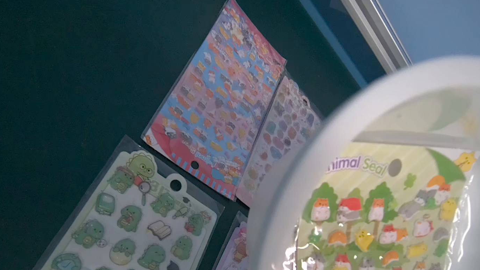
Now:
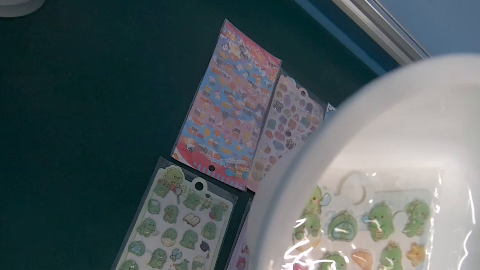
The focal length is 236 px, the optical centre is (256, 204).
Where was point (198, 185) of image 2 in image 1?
[175, 183]
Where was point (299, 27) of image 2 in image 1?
[305, 33]
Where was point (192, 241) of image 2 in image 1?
[156, 259]
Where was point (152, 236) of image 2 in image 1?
[95, 247]
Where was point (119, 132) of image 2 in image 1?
[67, 89]
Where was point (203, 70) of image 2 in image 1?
[199, 43]
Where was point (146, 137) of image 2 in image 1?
[109, 106]
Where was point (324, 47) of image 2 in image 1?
[327, 61]
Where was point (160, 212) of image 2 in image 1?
[115, 213]
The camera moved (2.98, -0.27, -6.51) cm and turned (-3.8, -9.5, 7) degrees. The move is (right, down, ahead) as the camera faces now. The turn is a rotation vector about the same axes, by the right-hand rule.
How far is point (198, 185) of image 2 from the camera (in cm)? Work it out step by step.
In image 1: (175, 183)
Lens distortion: small
Without the rotation = (175, 183) rotated by (3.8, 9.5, -7) degrees = (213, 176)
Shift in x = 213 - 198 = 15 px
Pixels from centre = 213 - 256 = -43 px
Depth = (focal length · move right - pixels from centre · move ahead) / shift = (236 · 2.98 - (-43) · (-6.51)) / 15 = (703.28 - 279.93) / 15 = 423.35 / 15 = 28.2 cm
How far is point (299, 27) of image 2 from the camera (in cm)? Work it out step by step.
In image 1: (305, 33)
Lens distortion: small, but non-square pixels can throw off triangulation
Depth by eye ≈ 40.1 cm
